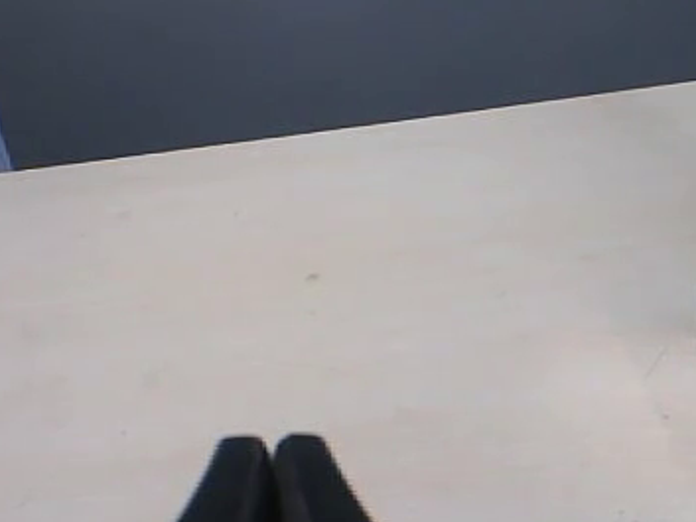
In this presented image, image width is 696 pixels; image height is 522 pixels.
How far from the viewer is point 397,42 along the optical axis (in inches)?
40.23

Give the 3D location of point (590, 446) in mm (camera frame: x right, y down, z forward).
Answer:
(98, 75, 409)

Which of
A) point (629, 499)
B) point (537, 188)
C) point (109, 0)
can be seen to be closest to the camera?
point (629, 499)

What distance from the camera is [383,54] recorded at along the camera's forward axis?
1.027 meters

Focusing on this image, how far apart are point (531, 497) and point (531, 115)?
38.0cm

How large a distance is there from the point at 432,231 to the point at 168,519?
25.6 cm

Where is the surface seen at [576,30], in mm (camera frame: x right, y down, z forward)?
(235, -239, 1033)

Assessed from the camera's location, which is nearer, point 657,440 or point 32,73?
point 657,440

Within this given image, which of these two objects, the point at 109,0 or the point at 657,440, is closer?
the point at 657,440

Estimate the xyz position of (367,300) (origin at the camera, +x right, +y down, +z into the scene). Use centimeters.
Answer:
(1.0, 2.1, 52.1)

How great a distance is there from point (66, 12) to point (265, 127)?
24.0 cm

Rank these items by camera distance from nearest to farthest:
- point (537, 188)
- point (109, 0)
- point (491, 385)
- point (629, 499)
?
point (629, 499) → point (491, 385) → point (537, 188) → point (109, 0)

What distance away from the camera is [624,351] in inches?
18.16

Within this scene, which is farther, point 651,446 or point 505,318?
point 505,318

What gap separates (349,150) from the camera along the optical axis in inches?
27.14

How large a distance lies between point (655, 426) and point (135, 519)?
0.218 metres

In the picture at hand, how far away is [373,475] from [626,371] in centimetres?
12.8

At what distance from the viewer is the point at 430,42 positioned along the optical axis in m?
1.024

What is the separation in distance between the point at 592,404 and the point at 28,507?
0.807 ft

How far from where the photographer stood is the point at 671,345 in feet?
1.517

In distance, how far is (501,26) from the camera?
1.021 meters

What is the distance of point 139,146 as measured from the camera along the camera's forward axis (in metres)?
1.050

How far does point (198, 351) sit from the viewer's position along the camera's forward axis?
496 millimetres
